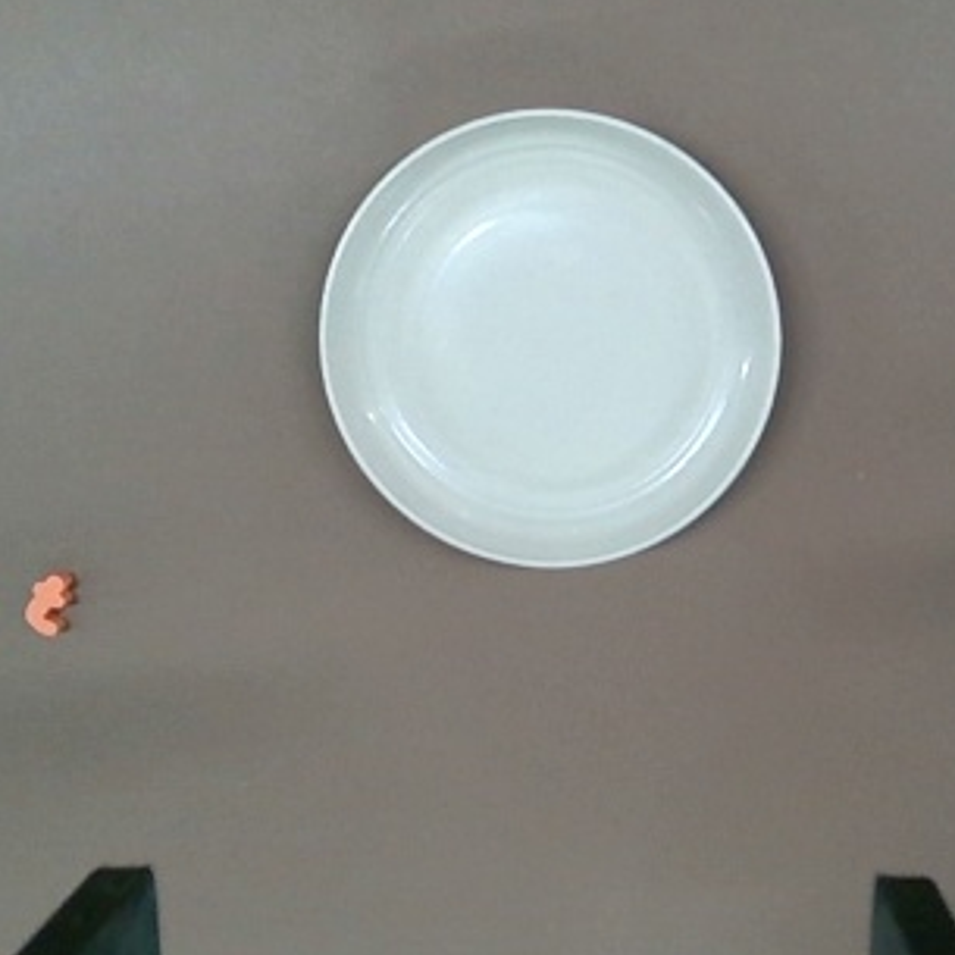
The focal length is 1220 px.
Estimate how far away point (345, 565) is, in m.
0.572
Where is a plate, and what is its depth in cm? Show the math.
Pixel: (552, 302)
Edge pixels: (320, 338), (778, 338)
Size in the image = 778 - 320 = 458 px
True size: about 19.7 cm
Distance = focal length * true size / size in the image = 1220 * 19.7 / 458 = 52.5 cm
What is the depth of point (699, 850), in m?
0.600
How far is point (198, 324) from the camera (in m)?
0.546
